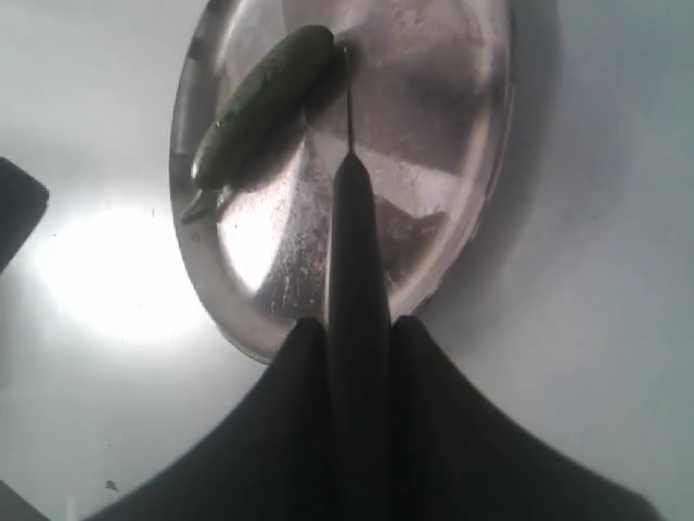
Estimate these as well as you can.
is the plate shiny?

yes, it is

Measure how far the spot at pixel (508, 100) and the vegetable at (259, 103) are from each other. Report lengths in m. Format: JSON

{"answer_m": 0.143}

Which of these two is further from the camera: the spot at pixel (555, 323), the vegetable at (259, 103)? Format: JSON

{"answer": "vegetable at (259, 103)"}

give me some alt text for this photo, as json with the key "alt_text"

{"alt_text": "a green vegetable on an oval metal plate, with a dark gripper reaching in from below"}

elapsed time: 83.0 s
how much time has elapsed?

83.0 s

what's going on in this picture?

a dark gripper with a thin pointed tip is held over a shiny metal plate that has a green vegetable on it, all on a pale surface.

